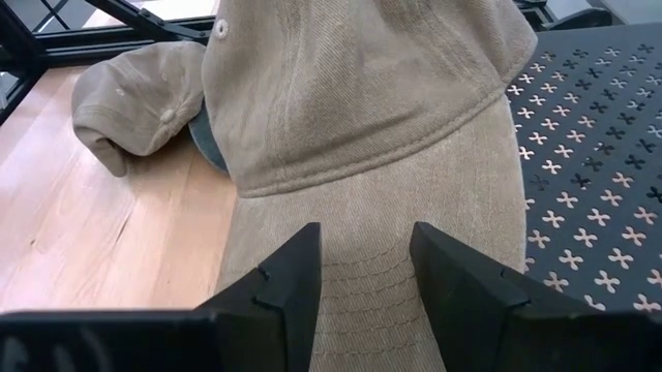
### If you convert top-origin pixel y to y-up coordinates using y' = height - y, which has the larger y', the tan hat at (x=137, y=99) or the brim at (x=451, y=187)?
The tan hat.

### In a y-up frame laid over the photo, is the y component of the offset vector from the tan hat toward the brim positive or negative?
Negative.

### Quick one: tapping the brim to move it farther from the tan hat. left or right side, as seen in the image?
Left.

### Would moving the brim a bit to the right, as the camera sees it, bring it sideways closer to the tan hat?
No.

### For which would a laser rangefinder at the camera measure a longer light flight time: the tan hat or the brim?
The tan hat.

